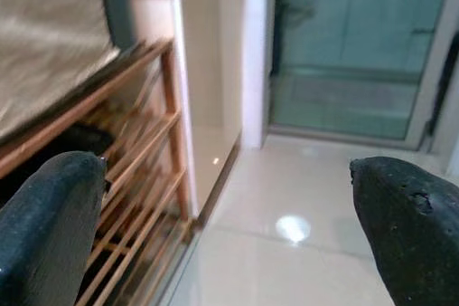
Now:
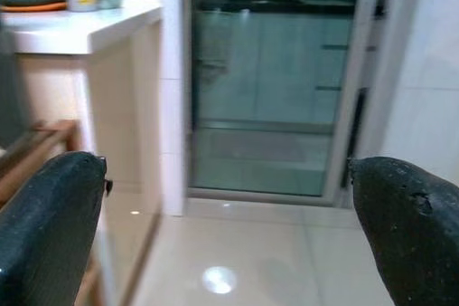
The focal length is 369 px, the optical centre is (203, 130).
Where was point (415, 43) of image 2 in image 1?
out of view
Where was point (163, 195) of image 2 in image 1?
[243, 129]
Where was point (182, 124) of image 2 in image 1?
[265, 62]
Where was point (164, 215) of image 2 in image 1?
[243, 149]
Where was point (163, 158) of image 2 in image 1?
[245, 94]
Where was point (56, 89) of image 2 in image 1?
[158, 12]
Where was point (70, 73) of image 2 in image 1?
out of view
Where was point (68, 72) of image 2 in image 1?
out of view
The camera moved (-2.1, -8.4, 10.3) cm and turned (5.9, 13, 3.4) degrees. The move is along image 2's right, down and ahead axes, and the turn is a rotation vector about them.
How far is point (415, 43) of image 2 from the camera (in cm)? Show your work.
Same point in image 1: out of view, so can't triangulate
Depth ≈ 97.5 cm
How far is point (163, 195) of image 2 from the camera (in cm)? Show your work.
Same point in image 1: (243, 129)
Lens distortion: small
Without the rotation = (243, 129) rotated by (-5.9, -13, -3.4) degrees = (160, 167)
Disparity in y = 167 - 195 = -28 px
Pixels from centre = 167 - 130 = 37 px
Depth = (focal length * move down - pixels from centre * move ahead) / disparity = (369 * (-8.4) - 37 * 10.3) / (-28) = (-3099.6 - 381.1) / (-28) = -3480.7 / (-28) = 124.3 cm
